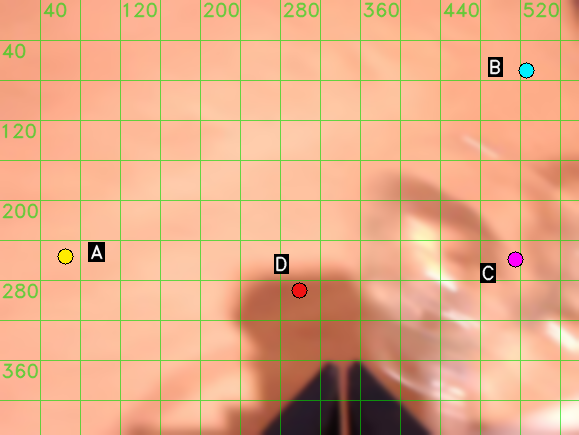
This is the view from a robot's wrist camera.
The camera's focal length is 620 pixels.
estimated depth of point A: 30.9 centimeters.
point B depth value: 32.3 centimeters.
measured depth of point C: 28.4 centimeters.
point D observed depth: 29.0 centimeters.
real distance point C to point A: 21.6 centimeters.
